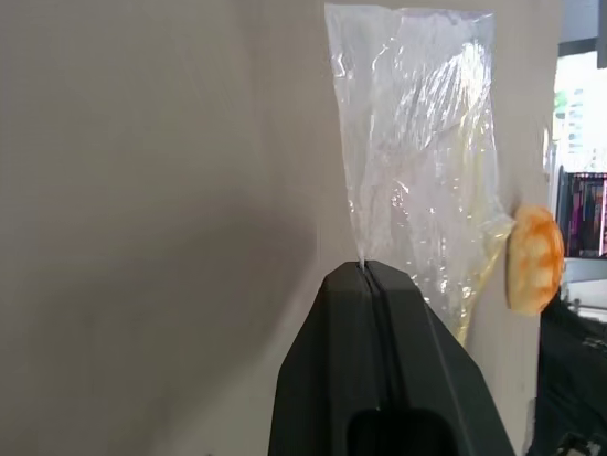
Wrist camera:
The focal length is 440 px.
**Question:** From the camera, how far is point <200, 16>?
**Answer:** around 8.1 cm

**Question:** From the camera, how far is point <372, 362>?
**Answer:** around 6.4 cm

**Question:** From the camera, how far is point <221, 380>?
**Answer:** around 8.3 cm

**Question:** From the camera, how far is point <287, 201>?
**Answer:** around 9.9 cm

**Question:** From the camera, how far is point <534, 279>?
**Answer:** around 33.3 cm

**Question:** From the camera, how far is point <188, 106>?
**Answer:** around 8.0 cm

